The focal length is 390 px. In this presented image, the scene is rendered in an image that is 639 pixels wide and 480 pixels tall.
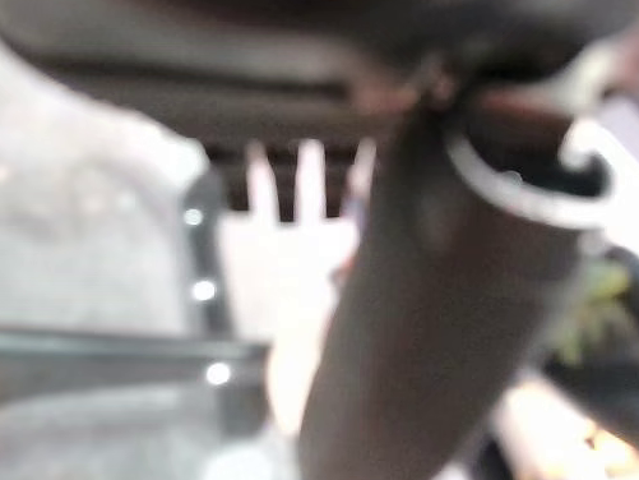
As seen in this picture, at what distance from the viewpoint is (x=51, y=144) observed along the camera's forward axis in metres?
0.790

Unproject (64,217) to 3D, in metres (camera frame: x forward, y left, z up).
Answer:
(0.725, 0.479, 0.041)

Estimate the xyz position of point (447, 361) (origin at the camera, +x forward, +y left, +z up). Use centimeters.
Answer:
(6.1, -2.1, -2.0)

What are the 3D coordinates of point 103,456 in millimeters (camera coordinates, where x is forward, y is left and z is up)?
(562, 325, -327)

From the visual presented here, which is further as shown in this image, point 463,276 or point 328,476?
point 328,476

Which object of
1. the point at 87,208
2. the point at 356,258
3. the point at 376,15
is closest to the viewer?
the point at 376,15

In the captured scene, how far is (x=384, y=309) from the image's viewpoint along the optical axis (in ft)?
0.202

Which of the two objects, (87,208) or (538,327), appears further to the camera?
(87,208)

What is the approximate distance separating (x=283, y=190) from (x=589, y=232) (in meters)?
0.104

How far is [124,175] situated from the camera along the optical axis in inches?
35.15

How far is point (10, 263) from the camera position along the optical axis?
0.609m

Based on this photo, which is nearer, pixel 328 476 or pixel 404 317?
pixel 404 317

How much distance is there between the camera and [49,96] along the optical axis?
2.806 feet

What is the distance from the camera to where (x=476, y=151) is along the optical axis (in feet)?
0.175

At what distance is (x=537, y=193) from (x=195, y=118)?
5.2 centimetres

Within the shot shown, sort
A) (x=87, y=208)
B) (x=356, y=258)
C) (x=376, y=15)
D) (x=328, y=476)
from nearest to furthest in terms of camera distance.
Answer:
(x=376, y=15), (x=356, y=258), (x=328, y=476), (x=87, y=208)

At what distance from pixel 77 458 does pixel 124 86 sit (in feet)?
2.202

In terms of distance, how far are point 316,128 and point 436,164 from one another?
0.085 feet

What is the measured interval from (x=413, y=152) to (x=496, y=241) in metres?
0.016

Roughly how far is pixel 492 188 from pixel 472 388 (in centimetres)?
3.7

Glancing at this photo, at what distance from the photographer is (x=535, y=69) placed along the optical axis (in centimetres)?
4.8

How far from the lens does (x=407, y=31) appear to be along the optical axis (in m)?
0.046

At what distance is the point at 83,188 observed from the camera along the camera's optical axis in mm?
792
